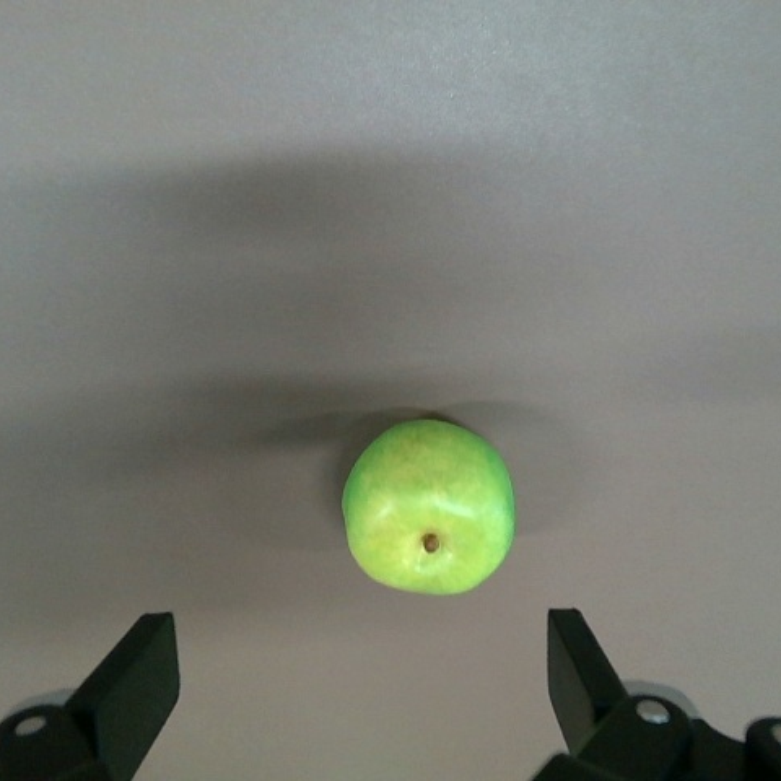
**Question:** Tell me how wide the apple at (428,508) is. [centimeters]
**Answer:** 7.9 cm.

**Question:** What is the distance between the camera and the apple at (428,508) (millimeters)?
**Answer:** 273 mm.

